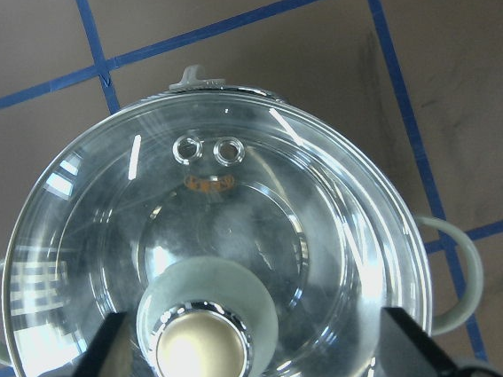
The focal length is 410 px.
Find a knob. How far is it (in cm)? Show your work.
Pixel: (202, 347)
Opposite edges: (156, 344), (245, 344)
Apparent span = 245 - 156 = 89 px
Real span: about 3.7 cm
Distance from the camera = focal length * real span / apparent span = 410 * 3.7 / 89 = 17.0 cm
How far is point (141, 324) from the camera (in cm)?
19.0
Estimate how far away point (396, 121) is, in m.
0.353
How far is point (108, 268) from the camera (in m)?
0.294
